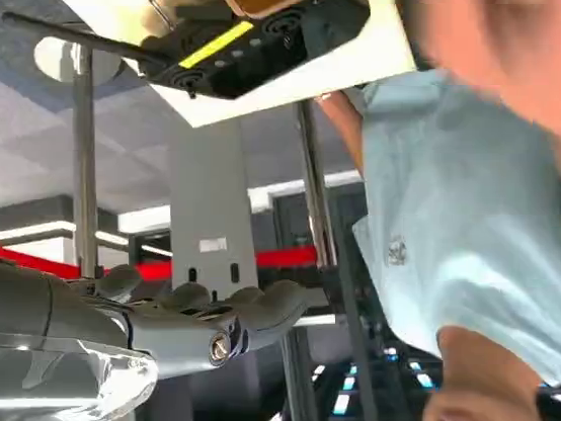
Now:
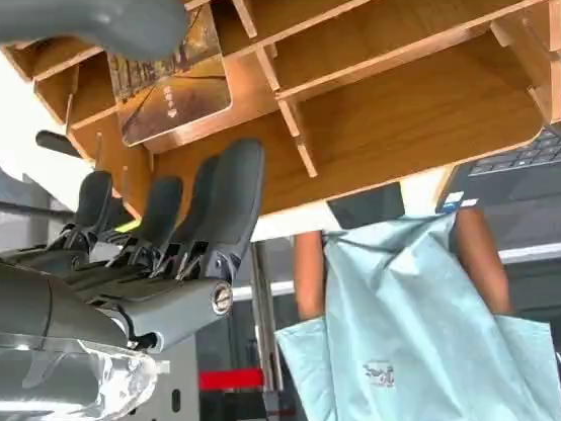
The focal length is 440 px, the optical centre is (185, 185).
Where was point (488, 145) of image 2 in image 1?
out of view
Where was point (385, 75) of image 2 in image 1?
out of view
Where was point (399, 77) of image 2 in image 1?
out of view
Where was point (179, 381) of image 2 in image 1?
[235, 256]
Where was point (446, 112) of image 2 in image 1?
out of view
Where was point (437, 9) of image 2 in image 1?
out of view
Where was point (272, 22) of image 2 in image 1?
out of view
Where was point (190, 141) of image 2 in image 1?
out of view
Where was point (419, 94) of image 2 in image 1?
out of view
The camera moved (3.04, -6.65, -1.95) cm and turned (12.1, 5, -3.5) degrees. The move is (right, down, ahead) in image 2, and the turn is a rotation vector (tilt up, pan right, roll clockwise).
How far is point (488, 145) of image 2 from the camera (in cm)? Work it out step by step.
Same point in image 1: out of view, so can't triangulate
Depth by eye ≈ 19.1 cm
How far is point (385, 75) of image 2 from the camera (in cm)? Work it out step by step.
Same point in image 1: out of view, so can't triangulate
Depth by eye ≈ 23.3 cm
